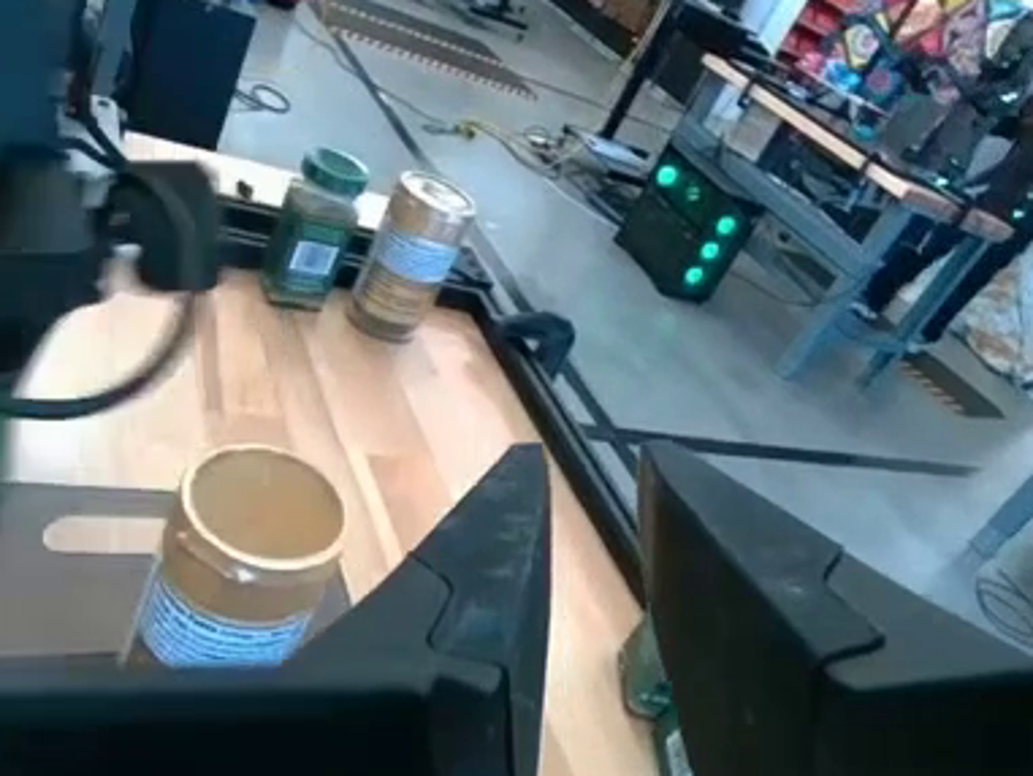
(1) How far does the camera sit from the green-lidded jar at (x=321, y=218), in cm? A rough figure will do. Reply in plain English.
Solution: The camera is separated from the green-lidded jar at (x=321, y=218) by 59 centimetres.
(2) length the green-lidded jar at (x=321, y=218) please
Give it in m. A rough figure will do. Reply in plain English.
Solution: At its longest, the green-lidded jar at (x=321, y=218) measures roughly 0.11 metres.
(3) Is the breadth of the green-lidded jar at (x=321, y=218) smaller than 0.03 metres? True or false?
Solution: false
